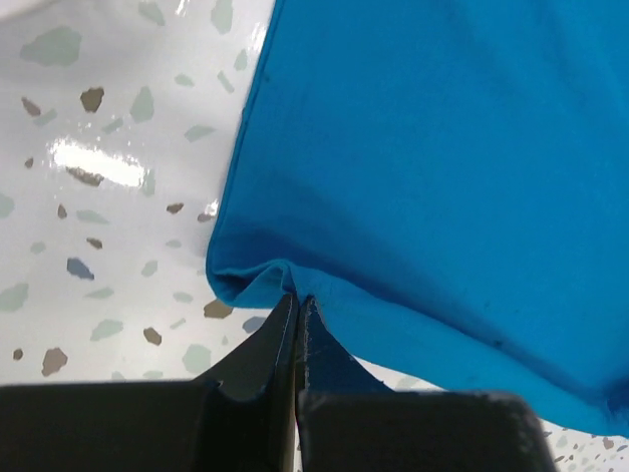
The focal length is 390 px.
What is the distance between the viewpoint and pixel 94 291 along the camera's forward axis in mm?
216

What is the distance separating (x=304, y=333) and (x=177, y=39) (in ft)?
0.496

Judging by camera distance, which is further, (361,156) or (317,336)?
(361,156)

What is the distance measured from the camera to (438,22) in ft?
0.672

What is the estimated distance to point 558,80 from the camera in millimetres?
236

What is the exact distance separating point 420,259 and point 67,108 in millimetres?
216

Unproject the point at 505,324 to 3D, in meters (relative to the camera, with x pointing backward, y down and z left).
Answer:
(-0.312, 0.072, -0.154)

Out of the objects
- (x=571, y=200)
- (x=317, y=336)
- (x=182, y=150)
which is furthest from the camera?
(x=571, y=200)

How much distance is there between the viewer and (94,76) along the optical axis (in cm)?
17.7

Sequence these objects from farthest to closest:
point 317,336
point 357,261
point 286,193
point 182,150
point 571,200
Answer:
point 571,200
point 357,261
point 286,193
point 182,150
point 317,336

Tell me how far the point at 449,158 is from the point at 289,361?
0.193m

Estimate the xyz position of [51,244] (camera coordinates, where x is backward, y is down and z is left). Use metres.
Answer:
(-0.200, 0.004, 0.134)

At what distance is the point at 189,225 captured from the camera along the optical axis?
0.705ft

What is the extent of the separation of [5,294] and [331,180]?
0.183 meters

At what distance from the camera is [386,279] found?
263 millimetres

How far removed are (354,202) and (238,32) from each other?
0.109 m

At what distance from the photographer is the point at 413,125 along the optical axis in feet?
0.737

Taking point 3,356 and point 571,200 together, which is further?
point 571,200

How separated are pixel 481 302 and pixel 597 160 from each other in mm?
129

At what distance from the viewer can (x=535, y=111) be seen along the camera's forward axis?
0.792 feet

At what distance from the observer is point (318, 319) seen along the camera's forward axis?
11.4 centimetres

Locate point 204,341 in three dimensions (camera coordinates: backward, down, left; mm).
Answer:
(-247, 66, 69)

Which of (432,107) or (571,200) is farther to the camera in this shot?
(571,200)
